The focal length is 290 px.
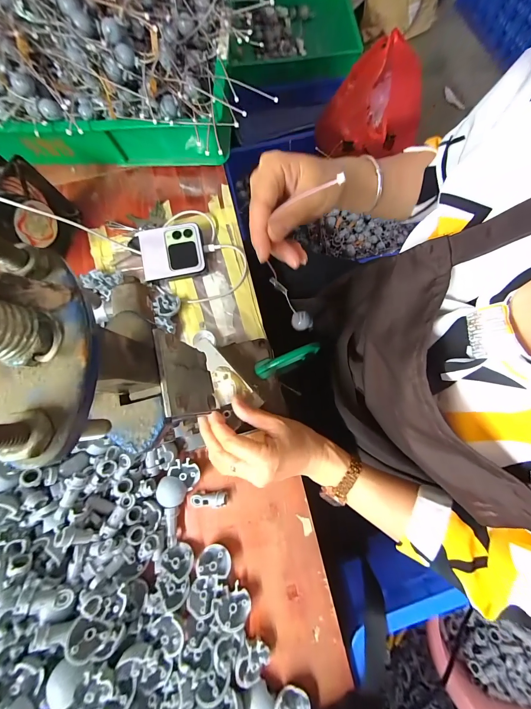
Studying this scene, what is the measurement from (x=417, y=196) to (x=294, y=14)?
133.4 centimetres

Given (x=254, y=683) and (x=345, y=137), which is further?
(x=345, y=137)

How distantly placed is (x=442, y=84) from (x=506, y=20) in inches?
16.94

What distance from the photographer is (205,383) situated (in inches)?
9.45

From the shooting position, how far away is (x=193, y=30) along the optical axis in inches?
15.93

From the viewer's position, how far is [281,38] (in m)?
0.945

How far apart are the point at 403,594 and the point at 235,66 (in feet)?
4.396

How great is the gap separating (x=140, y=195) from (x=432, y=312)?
487 mm

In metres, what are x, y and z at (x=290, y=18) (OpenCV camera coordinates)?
(0.102, -1.316, 1.008)

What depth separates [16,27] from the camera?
38.5cm

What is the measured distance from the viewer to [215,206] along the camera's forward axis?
0.456 meters

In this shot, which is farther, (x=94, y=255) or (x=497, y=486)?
(x=94, y=255)

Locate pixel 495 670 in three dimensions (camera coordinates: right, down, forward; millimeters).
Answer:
(389, 524, 503)

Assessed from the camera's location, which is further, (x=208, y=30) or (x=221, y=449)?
(x=208, y=30)

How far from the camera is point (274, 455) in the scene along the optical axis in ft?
0.929

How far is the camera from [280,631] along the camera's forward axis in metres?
0.359

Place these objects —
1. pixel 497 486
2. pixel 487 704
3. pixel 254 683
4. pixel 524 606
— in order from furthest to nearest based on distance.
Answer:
1. pixel 487 704
2. pixel 254 683
3. pixel 524 606
4. pixel 497 486

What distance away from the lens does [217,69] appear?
0.434m

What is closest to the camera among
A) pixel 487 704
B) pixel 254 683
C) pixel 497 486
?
pixel 497 486

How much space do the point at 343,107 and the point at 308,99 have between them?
38.6 cm

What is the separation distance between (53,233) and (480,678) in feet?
3.222

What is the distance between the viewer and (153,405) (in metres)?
0.167

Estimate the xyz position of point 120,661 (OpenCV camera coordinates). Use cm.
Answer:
(-14.2, 30.3, 32.9)
